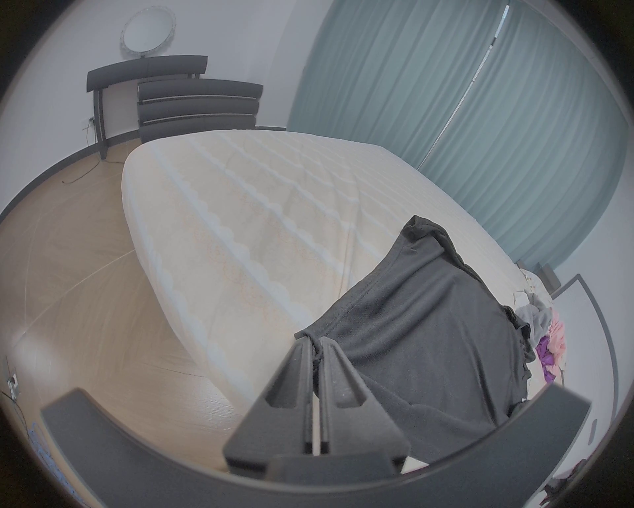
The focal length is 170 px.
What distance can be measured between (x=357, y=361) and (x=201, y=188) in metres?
0.27

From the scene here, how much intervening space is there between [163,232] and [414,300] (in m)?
0.29

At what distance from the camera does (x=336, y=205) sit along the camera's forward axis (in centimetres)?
28.0

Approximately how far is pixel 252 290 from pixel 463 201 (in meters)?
1.75

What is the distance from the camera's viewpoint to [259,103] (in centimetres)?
143.2

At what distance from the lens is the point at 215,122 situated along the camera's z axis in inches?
49.42

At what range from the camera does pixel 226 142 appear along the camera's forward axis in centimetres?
31.0

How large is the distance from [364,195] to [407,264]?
19.2 cm

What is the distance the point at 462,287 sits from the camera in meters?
0.25

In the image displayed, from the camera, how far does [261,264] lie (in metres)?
0.16

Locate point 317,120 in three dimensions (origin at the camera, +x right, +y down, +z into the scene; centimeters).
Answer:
(1.4, -149.2, 162.3)

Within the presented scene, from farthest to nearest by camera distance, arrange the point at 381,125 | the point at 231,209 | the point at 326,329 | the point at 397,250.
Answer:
1. the point at 381,125
2. the point at 397,250
3. the point at 231,209
4. the point at 326,329

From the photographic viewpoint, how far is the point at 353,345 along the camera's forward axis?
125mm

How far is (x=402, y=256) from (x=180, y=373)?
0.60 meters

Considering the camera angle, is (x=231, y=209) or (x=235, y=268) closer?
(x=235, y=268)

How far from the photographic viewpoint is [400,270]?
0.670 feet

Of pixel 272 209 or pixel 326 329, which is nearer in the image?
pixel 326 329

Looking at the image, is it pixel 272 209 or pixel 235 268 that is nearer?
pixel 235 268

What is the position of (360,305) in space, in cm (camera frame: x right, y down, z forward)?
(4.0, 4.7, 15.0)

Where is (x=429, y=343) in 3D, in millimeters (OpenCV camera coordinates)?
(125, 99, 156)

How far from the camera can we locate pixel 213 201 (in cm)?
19.3

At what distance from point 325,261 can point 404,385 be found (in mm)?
147

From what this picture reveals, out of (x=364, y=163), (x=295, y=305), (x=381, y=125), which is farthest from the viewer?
(x=381, y=125)
